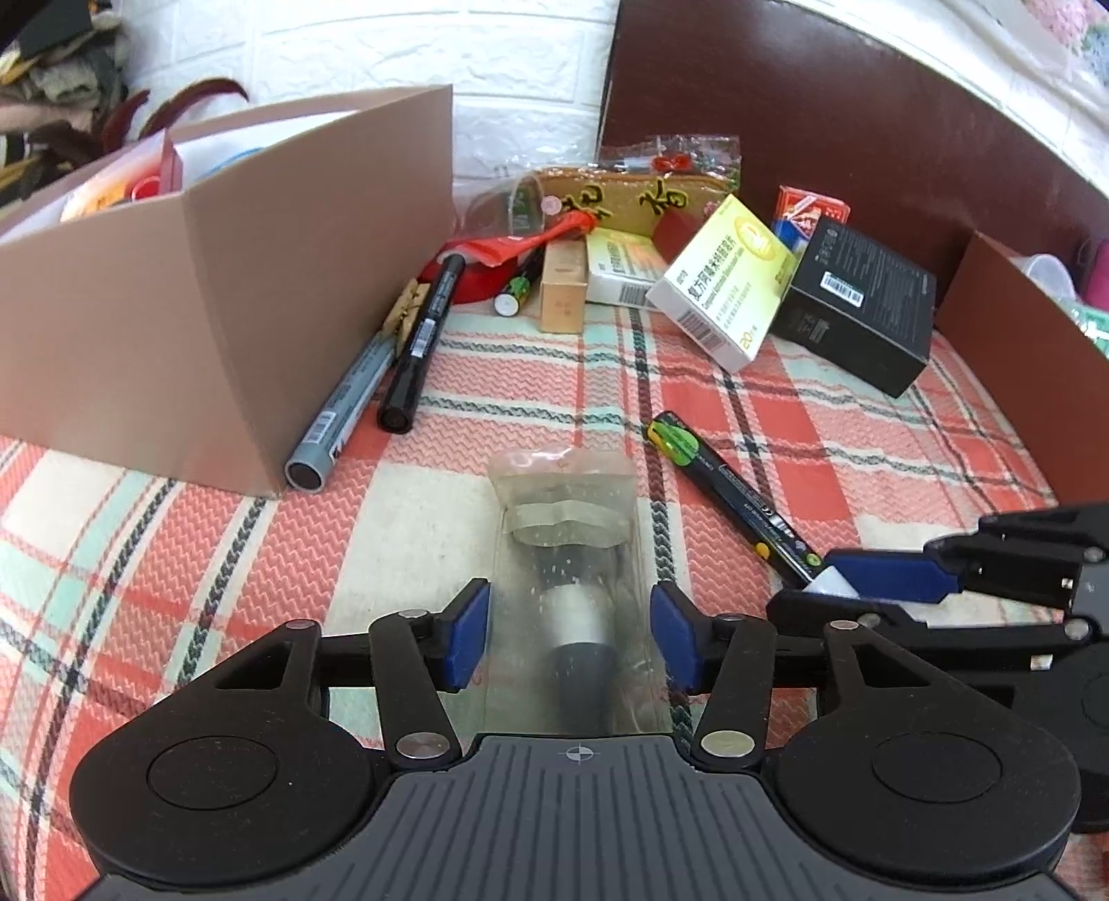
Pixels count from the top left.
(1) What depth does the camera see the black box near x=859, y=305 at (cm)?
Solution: Roughly 27.1 centimetres.
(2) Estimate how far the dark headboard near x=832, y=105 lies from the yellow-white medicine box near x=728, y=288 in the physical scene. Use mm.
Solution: I get 227 millimetres.
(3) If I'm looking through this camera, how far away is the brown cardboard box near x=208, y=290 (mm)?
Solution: It's about 108 millimetres away.
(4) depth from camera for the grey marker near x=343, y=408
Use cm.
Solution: About 19.3 centimetres from the camera.
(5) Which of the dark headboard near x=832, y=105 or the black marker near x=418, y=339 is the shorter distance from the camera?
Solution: The black marker, I think.
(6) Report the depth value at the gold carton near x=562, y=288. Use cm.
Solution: 26.4 centimetres from the camera.
